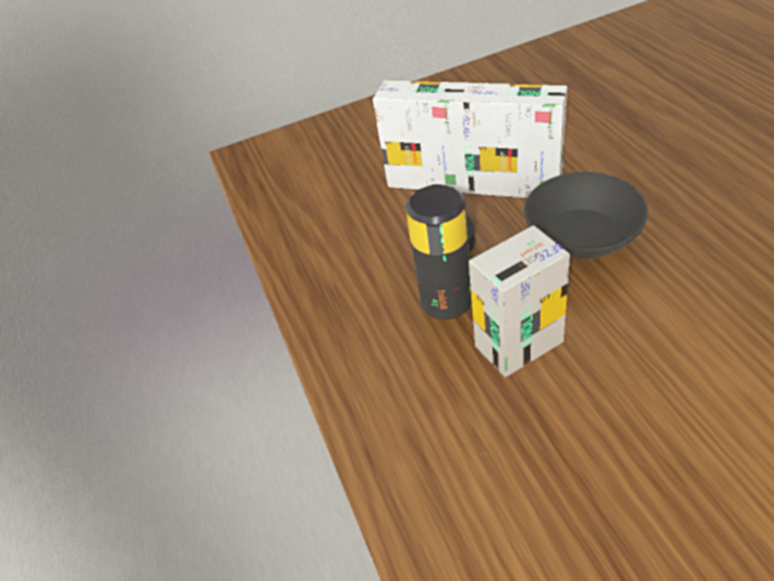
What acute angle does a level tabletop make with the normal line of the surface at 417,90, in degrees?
90
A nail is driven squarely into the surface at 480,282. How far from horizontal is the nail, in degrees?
0
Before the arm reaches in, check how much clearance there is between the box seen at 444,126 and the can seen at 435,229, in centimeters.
15
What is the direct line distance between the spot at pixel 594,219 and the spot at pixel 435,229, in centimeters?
23
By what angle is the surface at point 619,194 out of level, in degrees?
59
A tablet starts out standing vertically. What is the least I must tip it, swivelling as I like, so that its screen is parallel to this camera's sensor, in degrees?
46
